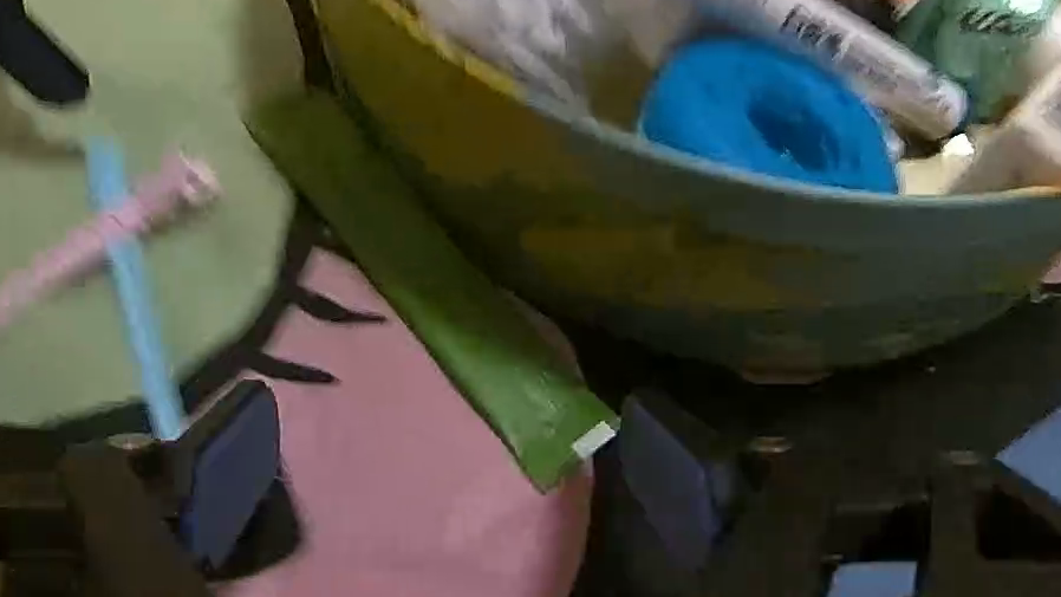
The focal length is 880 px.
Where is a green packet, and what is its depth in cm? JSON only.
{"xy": [473, 330], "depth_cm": 19.2}
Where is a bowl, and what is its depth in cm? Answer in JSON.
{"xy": [702, 260], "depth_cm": 15.3}
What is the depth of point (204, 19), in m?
0.248
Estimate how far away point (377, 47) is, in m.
0.167
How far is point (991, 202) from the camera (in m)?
0.128
